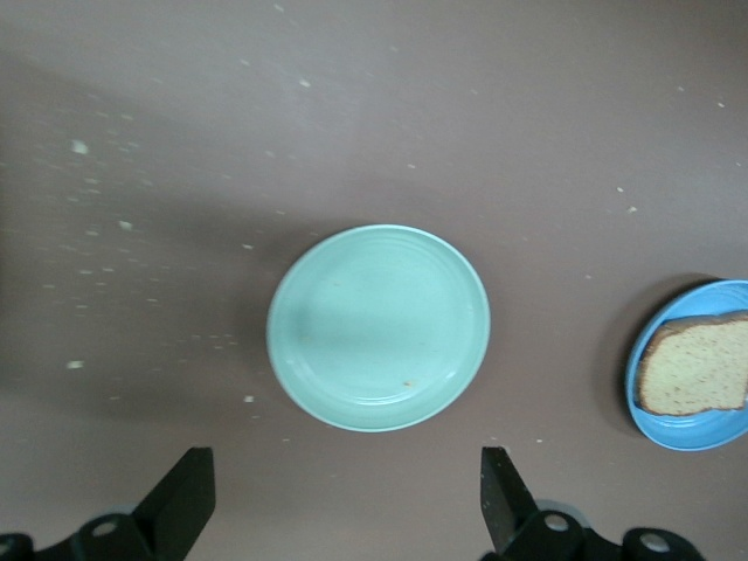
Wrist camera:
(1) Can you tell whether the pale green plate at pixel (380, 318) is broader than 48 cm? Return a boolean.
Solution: false
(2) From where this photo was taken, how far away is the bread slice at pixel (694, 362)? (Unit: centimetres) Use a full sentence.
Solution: The bread slice at pixel (694, 362) is at a depth of 47.4 cm.
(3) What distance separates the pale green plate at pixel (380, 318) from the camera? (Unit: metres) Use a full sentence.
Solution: In this image, the depth of the pale green plate at pixel (380, 318) is roughly 0.423 m.
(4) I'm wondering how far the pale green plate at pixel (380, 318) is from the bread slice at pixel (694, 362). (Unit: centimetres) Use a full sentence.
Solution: The real-world distance between the bread slice at pixel (694, 362) and the pale green plate at pixel (380, 318) is approximately 34.0 cm.
